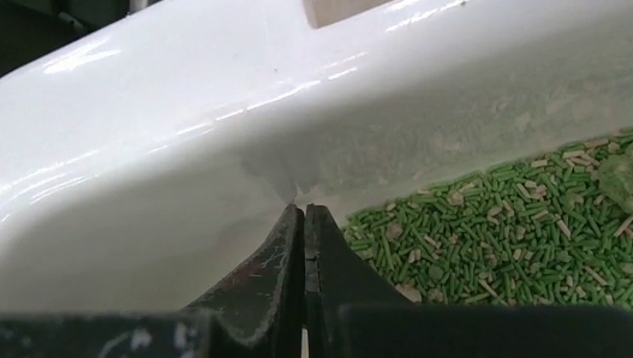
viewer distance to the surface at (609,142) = 17 centimetres.
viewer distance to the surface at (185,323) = 3 centimetres.
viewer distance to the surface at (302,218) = 13 centimetres.
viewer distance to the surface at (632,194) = 17 centimetres.
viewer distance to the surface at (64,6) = 25 centimetres.
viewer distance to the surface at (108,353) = 3 centimetres.
